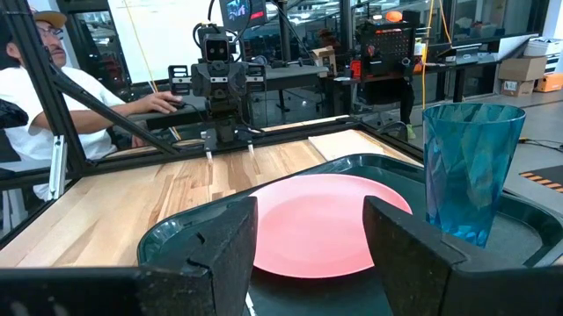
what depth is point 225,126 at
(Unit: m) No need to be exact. Roughly 0.73 m from the viewpoint.
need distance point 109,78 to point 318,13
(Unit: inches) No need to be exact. Roughly 98 in in a straight line.
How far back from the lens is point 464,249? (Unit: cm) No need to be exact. It's 7 cm away.
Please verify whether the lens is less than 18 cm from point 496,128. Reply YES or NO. NO
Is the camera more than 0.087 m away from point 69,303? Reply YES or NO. NO
